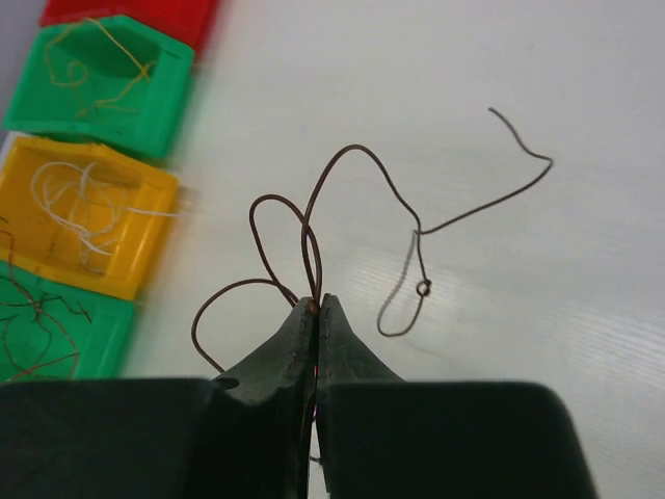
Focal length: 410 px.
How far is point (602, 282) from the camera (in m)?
0.248
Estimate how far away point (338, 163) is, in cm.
34.1
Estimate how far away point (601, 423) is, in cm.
23.2
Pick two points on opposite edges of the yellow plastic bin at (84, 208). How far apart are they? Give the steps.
Real span ≈ 12.1 cm
Opposite edges: (62, 282), (100, 144)
Apparent span = √((100 - 62)² + (282 - 144)²) = 143 px
